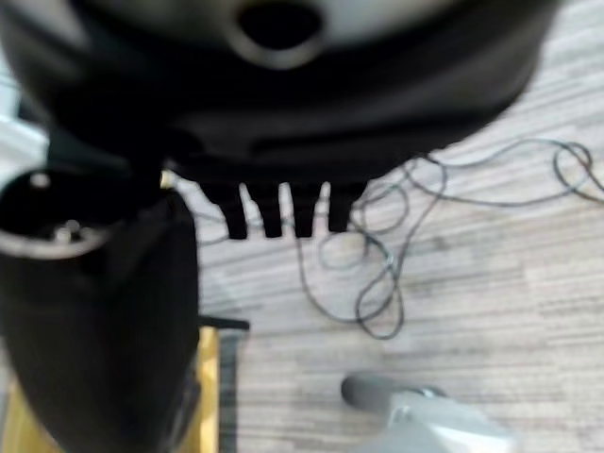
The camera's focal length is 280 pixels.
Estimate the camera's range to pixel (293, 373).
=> It's 59.0 cm away.
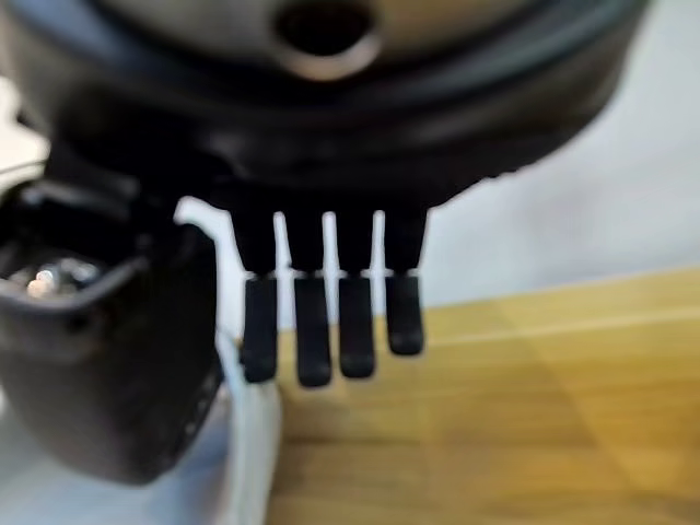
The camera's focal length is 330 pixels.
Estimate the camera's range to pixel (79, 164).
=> It's 5.9 cm away.
